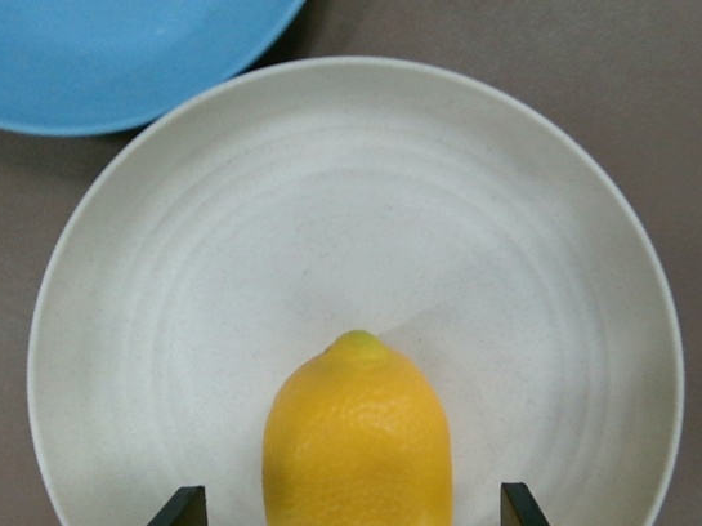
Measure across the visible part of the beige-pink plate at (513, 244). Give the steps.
True size: about 21.1 cm
Opposite edges: (30, 337), (680, 337)
Size in the image = 680 - 30 = 650 px
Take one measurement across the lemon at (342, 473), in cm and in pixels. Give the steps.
True size: about 6.0 cm
Opposite edges: (262, 473), (452, 473)
Size in the image = 452 - 262 = 190 px
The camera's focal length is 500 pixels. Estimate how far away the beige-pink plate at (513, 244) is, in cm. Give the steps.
Distance = focal length * true size / size in the image = 500 * 21.1 / 650 = 16.2 cm
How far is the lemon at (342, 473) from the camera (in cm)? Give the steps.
Distance = focal length * true size / size in the image = 500 * 6.0 / 190 = 15.8 cm
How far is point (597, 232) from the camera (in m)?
0.166
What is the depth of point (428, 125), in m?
0.169
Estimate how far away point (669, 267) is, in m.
0.193
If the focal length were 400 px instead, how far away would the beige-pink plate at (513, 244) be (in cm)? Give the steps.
Distance = focal length * true size / size in the image = 400 * 21.1 / 650 = 13.0 cm
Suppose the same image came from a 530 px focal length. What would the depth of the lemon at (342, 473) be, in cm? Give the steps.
Distance = focal length * true size / size in the image = 530 * 6.0 / 190 = 16.7 cm
